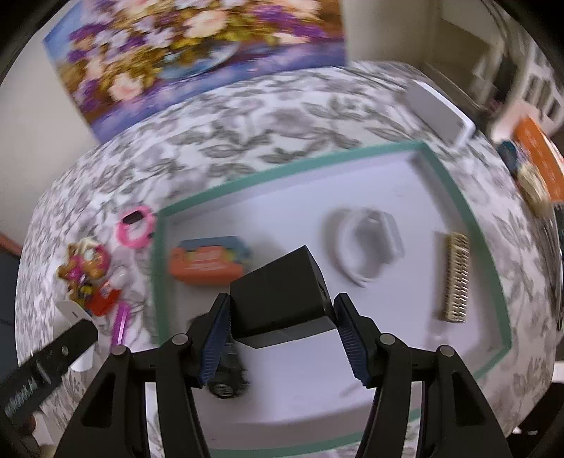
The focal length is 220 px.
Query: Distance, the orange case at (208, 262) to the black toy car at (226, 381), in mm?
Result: 94
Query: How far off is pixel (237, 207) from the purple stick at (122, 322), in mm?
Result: 180
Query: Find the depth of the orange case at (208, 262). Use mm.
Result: 167
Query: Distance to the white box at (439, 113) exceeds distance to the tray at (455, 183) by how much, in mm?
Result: 39
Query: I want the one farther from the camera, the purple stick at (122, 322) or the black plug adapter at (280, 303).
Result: purple stick
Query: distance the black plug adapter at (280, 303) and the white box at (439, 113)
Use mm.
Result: 307
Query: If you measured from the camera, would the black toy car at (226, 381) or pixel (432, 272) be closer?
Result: black toy car at (226, 381)
